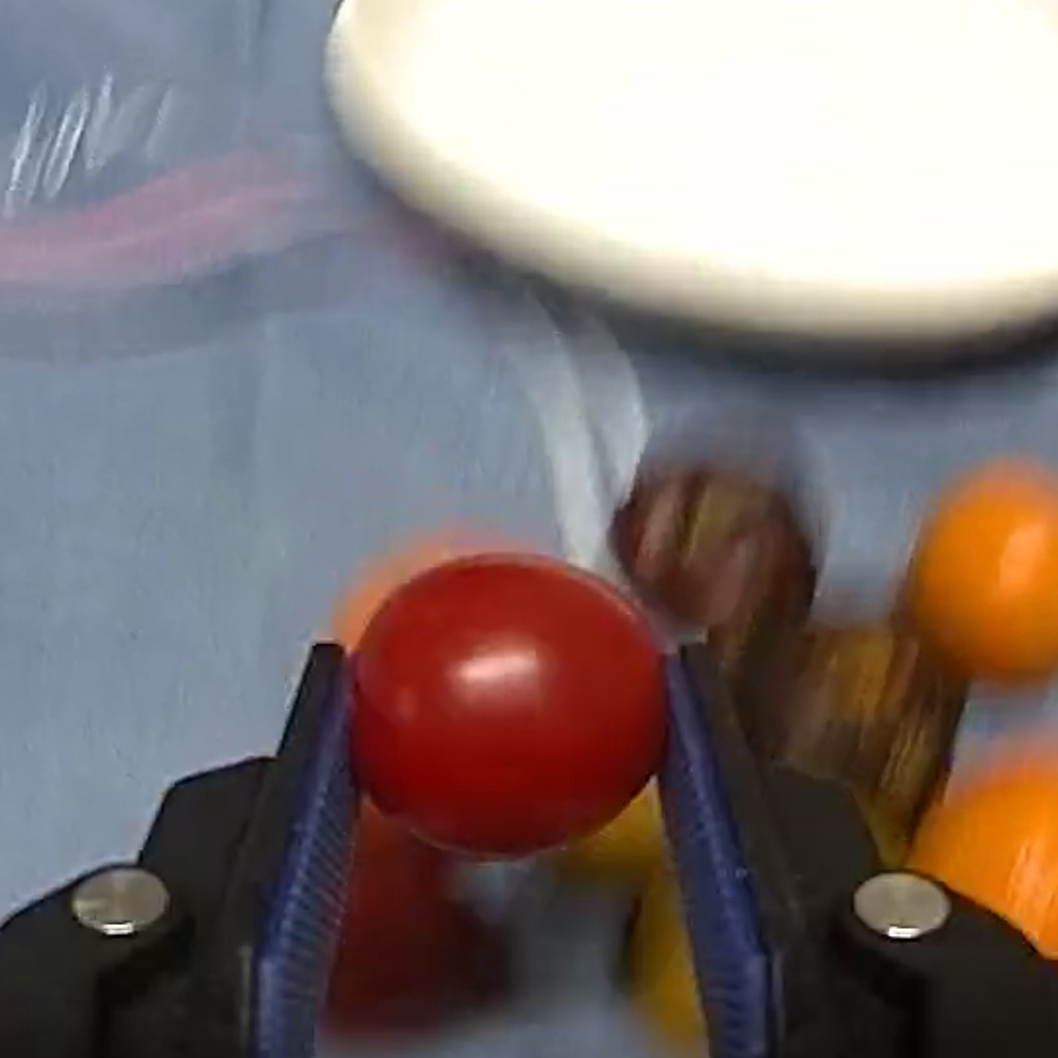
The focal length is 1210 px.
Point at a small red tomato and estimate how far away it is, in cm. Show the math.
Pixel: (509, 703)
Endpoints: (353, 711), (665, 701)
Apparent size = √((665 - 353)² + (711 - 701)²) = 312 px
Real size ≈ 2.9 cm
Depth = focal length × real size / apparent size = 1210 × 2.9 / 312 = 11.2 cm
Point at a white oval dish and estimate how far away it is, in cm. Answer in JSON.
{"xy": [727, 93], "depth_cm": 36.5}
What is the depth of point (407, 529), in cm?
24.3
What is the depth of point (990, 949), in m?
0.067
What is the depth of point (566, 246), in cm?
26.5
